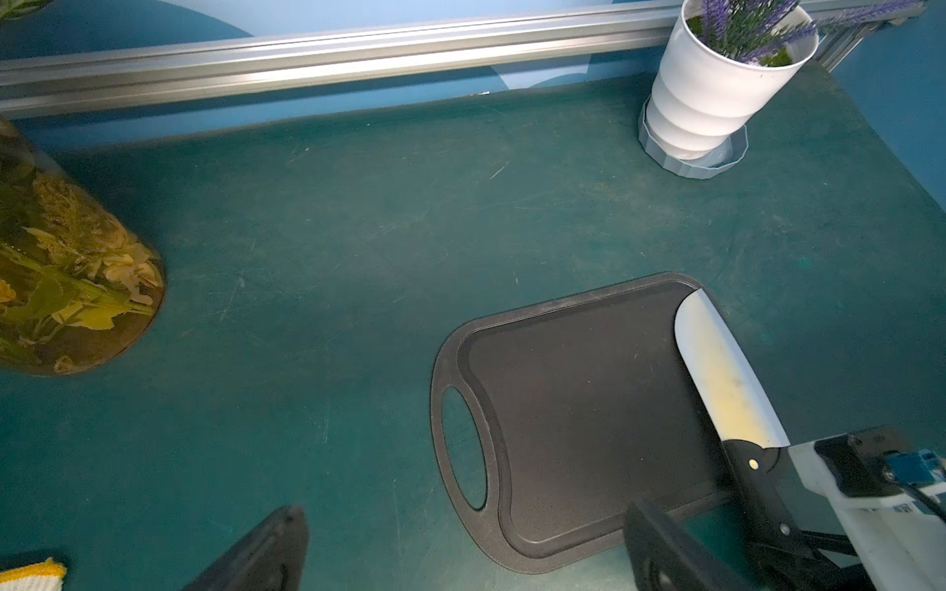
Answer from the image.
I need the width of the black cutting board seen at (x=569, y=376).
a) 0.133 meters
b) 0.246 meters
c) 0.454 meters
b
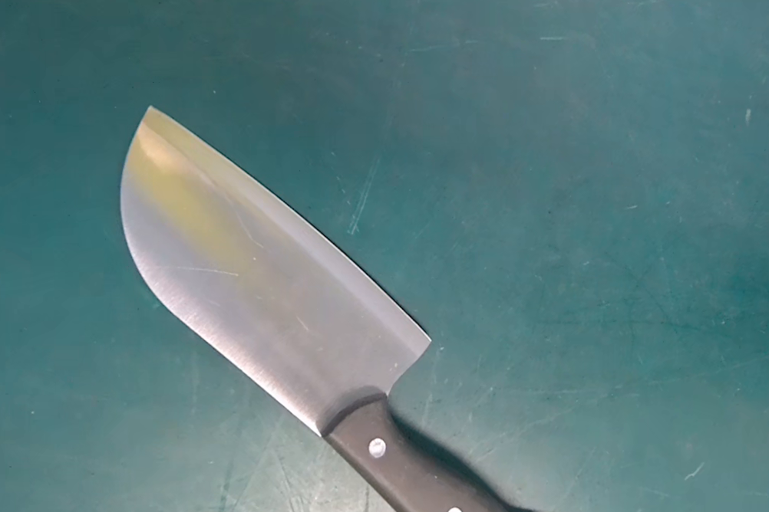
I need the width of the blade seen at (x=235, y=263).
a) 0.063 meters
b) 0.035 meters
a
